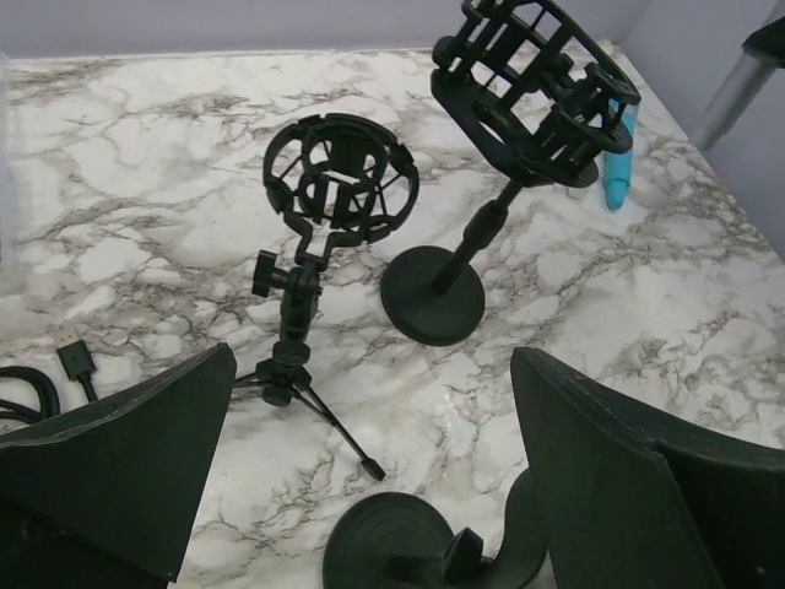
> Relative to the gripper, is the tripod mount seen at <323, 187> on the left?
Yes
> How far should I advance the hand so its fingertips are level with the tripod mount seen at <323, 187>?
About 0.149 m
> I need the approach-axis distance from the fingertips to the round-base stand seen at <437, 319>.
About 0.207 m
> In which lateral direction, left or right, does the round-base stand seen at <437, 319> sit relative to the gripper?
Right
